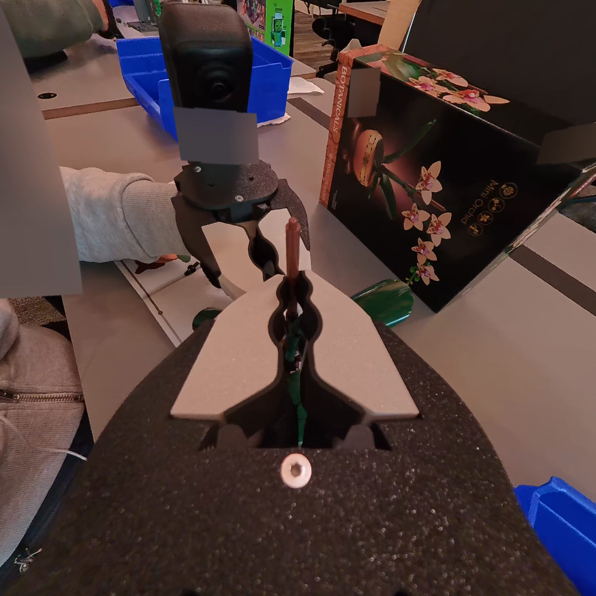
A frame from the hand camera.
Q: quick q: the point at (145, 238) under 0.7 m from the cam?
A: Yes.
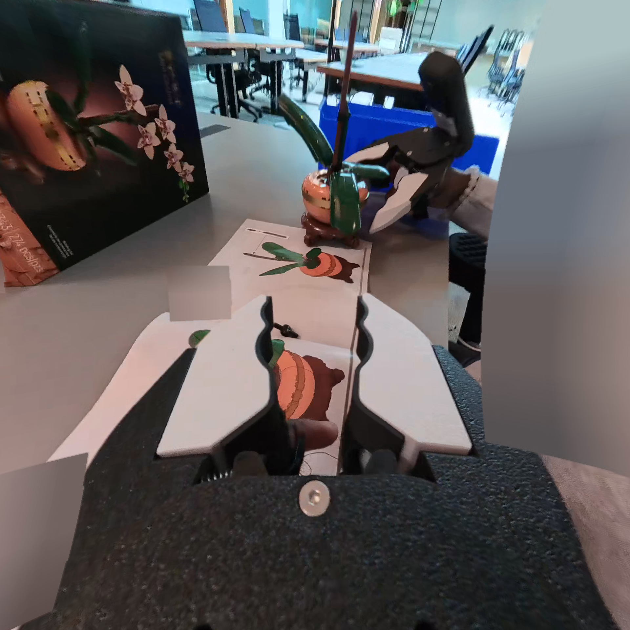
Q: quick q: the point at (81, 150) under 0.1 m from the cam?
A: No.
